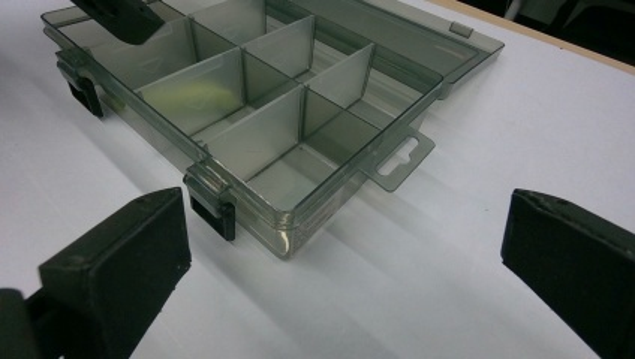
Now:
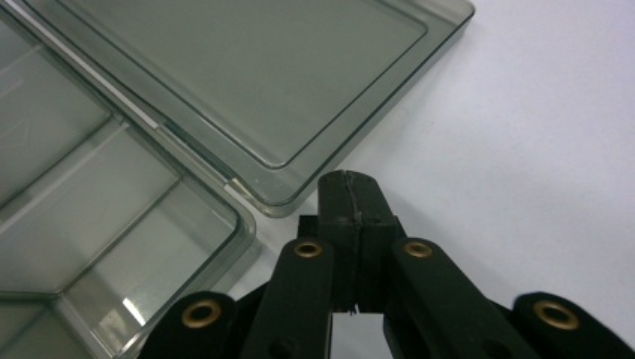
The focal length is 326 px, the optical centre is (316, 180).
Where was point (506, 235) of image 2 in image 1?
[545, 140]
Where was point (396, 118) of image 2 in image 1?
[472, 90]
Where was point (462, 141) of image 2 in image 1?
[510, 102]
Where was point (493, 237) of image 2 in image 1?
[538, 140]
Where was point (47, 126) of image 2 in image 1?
[290, 59]
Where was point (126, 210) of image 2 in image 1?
[341, 101]
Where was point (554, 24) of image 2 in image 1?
[545, 62]
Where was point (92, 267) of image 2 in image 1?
[317, 130]
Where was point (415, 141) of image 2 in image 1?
[485, 99]
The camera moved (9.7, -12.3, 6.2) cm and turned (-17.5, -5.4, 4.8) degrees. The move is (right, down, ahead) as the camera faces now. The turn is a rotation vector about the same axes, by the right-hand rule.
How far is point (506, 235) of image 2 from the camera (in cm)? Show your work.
Match in image 1: (545, 140)
Lens distortion: small
With the camera's turn undone = (545, 140) rotated by (17.5, 5.4, -4.8) degrees = (613, -2)
Shift in y = -2 - 235 = -237 px
Pixels from centre = -2 - 180 = -182 px
Depth = (focal length * move down - pixels from centre * move ahead) / shift = (326 * (-12.3) - (-182) * 6.2) / (-237) = (-4009.8 - (-1128.4)) / (-237) = -2881.4 / (-237) = 12.2 cm
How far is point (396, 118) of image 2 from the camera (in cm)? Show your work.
Match in image 1: (472, 90)
Lens distortion: small
With the camera's turn undone = (472, 90) rotated by (17.5, 5.4, -4.8) degrees = (527, -59)
Shift in y = -59 - 118 = -177 px
Pixels from centre = -59 - 180 = -239 px
Depth = (focal length * move down - pixels from centre * move ahead) / shift = (326 * (-12.3) - (-239) * 6.2) / (-177) = (-4009.8 - (-1481.8)) / (-177) = -2528 / (-177) = 14.3 cm
